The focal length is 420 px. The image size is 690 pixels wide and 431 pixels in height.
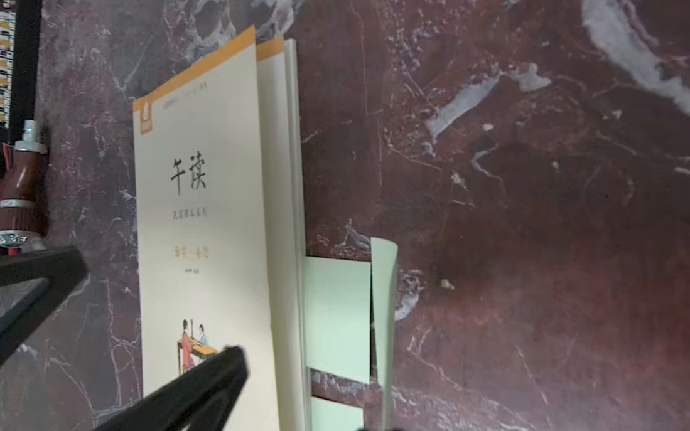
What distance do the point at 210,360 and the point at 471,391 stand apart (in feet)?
0.323

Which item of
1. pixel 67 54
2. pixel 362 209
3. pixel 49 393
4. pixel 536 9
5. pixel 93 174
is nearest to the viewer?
pixel 536 9

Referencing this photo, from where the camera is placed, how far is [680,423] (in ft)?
0.400

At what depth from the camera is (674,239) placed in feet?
0.401

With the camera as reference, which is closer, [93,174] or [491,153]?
[491,153]

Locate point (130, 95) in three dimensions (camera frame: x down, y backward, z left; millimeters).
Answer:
(-84, -328, 158)

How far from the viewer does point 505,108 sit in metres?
0.154

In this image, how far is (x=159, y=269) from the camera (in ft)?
0.962

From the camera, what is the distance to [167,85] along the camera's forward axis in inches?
10.99

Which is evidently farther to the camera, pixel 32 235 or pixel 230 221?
pixel 32 235

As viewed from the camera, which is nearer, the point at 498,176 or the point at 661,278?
the point at 661,278

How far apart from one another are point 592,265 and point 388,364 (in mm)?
91

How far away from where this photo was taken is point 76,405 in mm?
394

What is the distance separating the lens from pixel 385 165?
18.8 cm

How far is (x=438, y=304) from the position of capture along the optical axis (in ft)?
0.567

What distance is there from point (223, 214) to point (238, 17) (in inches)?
4.23

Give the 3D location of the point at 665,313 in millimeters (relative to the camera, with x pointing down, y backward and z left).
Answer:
(28, -124, -100)

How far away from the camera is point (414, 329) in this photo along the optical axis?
180 mm

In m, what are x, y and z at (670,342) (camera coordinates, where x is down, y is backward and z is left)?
(0.037, -0.123, -0.101)

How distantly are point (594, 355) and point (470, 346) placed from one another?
4.4 centimetres

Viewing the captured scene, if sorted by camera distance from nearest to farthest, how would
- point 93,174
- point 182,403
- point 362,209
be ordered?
point 182,403, point 362,209, point 93,174

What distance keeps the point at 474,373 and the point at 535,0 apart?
5.21 inches
